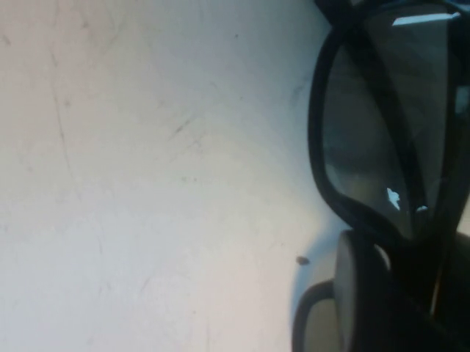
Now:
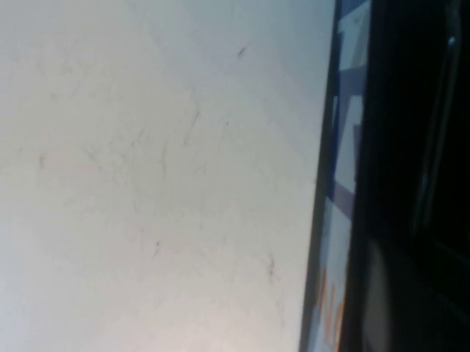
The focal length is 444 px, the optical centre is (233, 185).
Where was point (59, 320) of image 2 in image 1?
out of view
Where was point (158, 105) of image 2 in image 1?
out of view
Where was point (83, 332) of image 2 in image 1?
out of view
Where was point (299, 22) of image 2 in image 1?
out of view
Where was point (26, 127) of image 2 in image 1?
out of view
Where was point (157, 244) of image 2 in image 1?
out of view
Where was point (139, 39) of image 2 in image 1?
out of view
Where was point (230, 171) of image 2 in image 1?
out of view
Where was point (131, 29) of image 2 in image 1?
out of view
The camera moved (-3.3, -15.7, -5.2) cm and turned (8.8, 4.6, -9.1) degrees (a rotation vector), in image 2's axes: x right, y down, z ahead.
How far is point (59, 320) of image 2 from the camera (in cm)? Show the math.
Same point in image 1: out of view, so can't triangulate
Estimated depth ≈ 17.1 cm
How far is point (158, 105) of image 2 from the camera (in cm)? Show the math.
Same point in image 1: out of view, so can't triangulate
Estimated depth ≈ 15.9 cm
